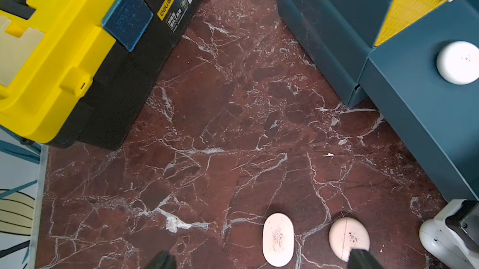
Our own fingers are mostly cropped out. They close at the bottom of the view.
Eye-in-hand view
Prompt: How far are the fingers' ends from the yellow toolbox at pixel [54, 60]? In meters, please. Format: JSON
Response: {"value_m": 0.322}

